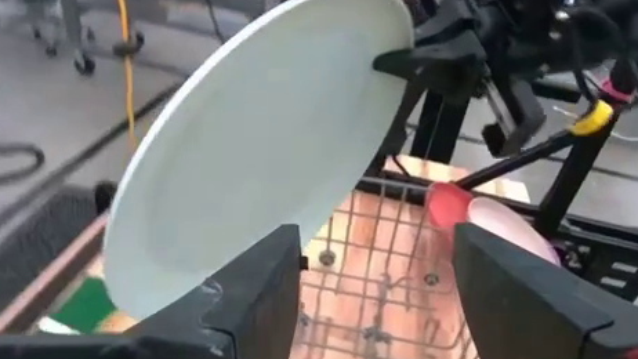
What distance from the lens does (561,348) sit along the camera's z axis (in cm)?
6.4

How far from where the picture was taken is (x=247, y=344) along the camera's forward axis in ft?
0.210

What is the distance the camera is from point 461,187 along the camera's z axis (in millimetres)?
890

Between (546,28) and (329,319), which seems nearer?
(546,28)

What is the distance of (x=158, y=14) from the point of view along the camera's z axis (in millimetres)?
2881

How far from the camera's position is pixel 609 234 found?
0.887m

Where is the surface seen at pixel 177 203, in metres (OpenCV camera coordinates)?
(-0.074, 0.013, 0.239)

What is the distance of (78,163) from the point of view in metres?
2.128

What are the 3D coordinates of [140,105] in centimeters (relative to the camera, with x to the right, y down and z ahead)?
(-102.4, -42.5, 259.0)

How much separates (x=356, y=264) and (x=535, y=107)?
477 mm

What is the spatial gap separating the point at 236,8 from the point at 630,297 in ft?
7.109

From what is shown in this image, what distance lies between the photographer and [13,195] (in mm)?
1898

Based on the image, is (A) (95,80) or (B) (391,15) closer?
(B) (391,15)

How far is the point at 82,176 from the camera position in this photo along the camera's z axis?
2.057 m

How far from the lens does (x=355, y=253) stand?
0.758m

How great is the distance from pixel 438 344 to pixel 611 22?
473 millimetres

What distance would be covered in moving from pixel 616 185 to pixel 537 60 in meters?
2.740

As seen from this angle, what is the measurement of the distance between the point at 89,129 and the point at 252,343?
2603 millimetres

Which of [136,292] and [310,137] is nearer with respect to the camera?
[136,292]

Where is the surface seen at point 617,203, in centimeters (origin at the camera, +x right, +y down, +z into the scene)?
(164.9, 13.4, 238.8)

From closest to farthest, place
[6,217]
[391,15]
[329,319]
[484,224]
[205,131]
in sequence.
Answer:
[205,131] < [391,15] < [329,319] < [484,224] < [6,217]

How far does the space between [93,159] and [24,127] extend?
46.6 cm

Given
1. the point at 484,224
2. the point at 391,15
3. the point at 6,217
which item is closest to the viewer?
the point at 391,15
